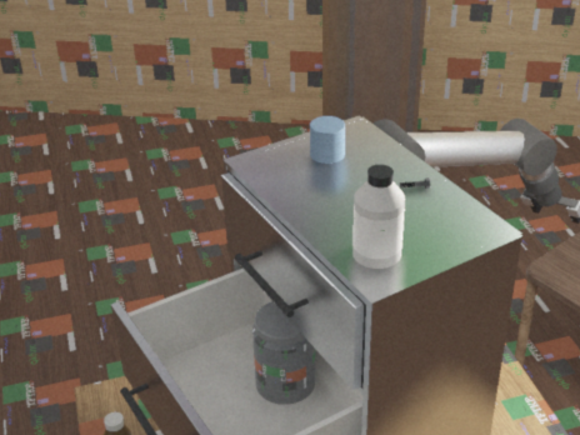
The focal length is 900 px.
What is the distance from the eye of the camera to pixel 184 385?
52.28 inches

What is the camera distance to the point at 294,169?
4.085ft

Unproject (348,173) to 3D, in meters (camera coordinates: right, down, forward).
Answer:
(0.080, -0.061, 1.235)

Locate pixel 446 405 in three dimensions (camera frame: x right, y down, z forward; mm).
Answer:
(214, 257, 1218)

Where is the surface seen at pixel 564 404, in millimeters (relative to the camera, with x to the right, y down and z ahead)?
(773, 528, 2498)

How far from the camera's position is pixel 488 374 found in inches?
48.67

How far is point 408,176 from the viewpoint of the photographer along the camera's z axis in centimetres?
122.5

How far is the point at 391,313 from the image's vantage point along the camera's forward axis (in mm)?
1046

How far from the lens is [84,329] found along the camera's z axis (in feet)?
9.20

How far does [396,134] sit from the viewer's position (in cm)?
154.1

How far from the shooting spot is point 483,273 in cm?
110.5

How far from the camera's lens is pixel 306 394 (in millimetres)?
1290
